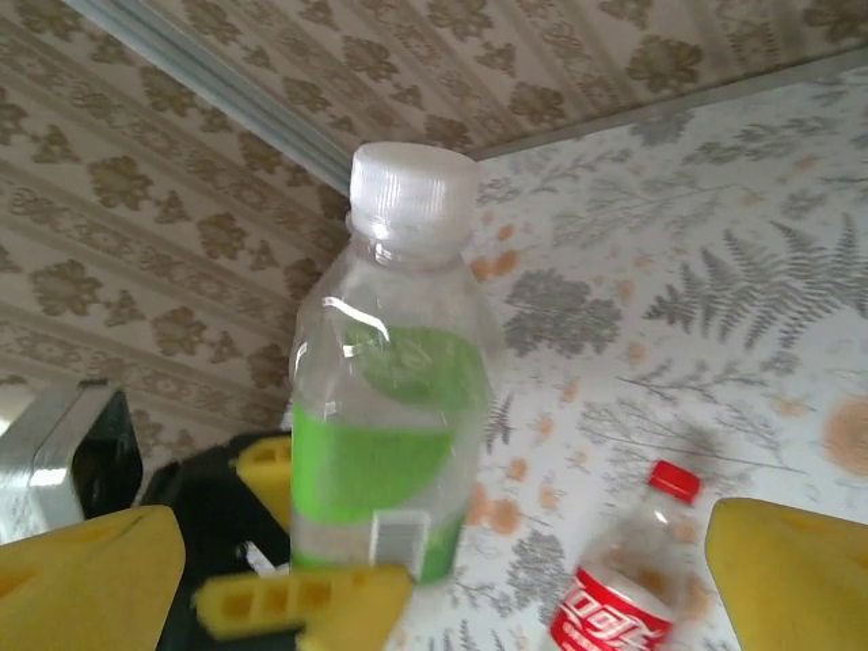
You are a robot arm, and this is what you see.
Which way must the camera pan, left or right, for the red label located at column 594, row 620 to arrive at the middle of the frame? right
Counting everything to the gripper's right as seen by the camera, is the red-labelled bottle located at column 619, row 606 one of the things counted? yes
